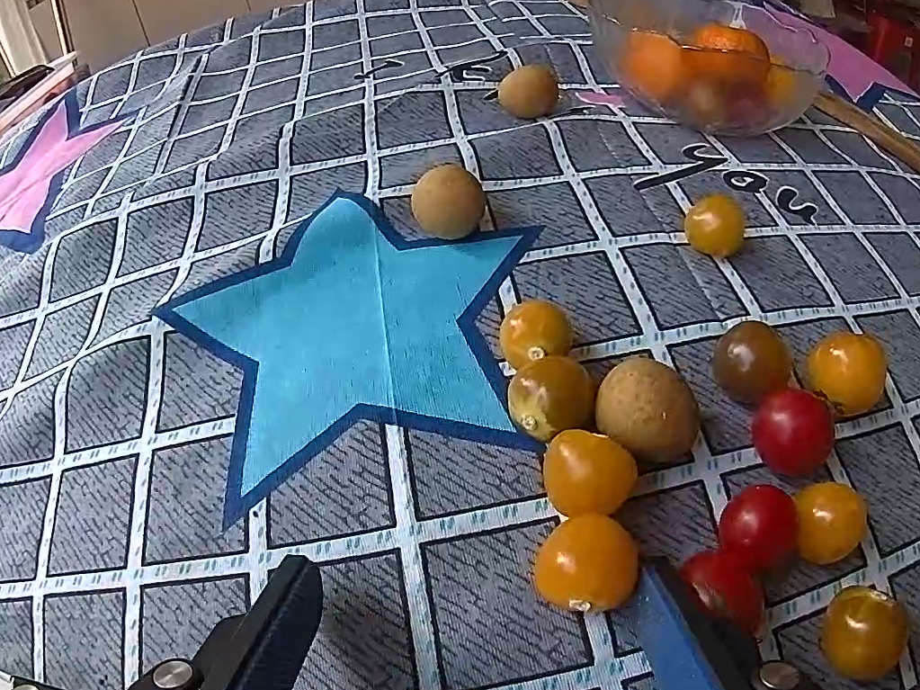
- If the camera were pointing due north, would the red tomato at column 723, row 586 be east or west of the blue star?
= east
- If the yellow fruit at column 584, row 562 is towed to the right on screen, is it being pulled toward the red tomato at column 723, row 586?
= yes
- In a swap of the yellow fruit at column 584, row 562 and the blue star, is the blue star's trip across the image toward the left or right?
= right
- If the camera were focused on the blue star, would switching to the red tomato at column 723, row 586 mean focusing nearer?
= yes
